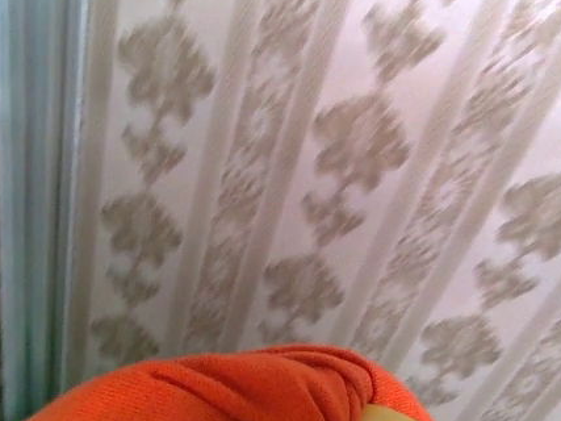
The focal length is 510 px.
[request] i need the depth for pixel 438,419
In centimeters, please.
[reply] 45.5cm
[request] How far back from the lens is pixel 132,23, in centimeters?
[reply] 35.6cm
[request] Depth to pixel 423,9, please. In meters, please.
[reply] 0.308m
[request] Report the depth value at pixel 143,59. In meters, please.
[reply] 0.366m
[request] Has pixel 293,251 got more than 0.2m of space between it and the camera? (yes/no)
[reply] yes
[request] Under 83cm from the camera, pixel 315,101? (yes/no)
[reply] yes
